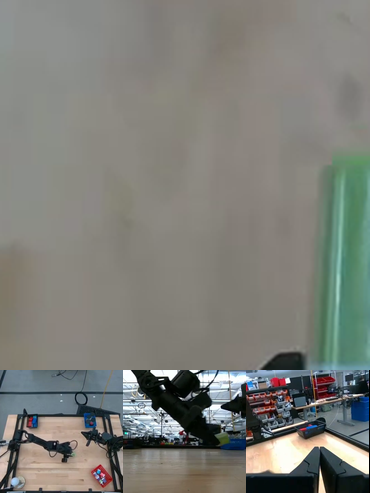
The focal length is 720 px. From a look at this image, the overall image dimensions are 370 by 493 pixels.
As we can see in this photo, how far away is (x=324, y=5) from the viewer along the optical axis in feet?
0.636

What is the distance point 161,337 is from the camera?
5.91 inches

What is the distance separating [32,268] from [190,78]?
0.061 m

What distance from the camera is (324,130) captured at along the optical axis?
0.171 metres

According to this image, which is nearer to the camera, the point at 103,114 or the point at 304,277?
the point at 304,277

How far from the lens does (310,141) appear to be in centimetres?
17.0

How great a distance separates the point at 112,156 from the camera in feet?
0.591

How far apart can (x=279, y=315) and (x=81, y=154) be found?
65 millimetres

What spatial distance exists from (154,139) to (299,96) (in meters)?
0.037

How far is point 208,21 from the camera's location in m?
0.199

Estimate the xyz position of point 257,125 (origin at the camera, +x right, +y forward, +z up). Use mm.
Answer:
(18, 176, 14)

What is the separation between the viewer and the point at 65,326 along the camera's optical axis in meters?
0.157

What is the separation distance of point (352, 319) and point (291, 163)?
0.276 feet

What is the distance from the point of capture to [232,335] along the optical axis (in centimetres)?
14.7

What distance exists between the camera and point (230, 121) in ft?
0.585

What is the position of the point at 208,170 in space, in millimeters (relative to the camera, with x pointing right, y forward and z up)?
(6, 171, 3)

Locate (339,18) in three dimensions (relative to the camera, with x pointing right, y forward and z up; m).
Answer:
(0.041, 0.190, 0.044)

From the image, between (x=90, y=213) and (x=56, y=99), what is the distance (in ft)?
0.121

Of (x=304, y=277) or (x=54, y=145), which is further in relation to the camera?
(x=54, y=145)

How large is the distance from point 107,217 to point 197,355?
41 mm
